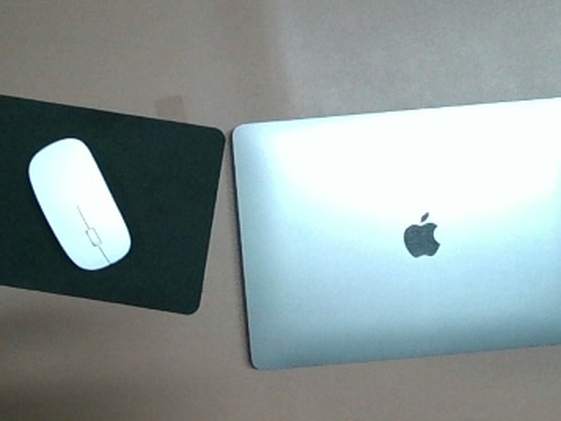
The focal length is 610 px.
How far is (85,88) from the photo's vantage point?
20.05 inches

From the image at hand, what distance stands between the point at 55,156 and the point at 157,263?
4.86 inches

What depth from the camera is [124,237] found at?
19.71 inches

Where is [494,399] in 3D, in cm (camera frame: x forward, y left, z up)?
(54.7, -18.8, -16.8)

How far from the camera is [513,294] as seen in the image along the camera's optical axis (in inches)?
21.11

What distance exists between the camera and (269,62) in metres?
0.523

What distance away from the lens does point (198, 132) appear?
1.697 ft

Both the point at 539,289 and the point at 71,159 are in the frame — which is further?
the point at 539,289

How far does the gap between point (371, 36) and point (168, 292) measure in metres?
0.276

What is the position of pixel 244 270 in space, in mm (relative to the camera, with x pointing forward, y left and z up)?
(517, 32, -52)

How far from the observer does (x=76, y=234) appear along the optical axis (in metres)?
0.491

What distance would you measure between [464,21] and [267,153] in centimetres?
19.9

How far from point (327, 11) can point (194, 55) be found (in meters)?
0.117

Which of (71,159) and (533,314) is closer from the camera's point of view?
(71,159)

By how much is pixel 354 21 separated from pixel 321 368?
29.8 cm

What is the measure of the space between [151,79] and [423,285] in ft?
0.949

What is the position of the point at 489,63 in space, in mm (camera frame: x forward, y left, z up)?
(539, -174, 123)

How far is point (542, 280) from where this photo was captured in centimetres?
53.8

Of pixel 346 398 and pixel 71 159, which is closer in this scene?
pixel 71 159

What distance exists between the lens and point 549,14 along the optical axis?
0.543m

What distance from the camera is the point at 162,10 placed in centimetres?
51.4
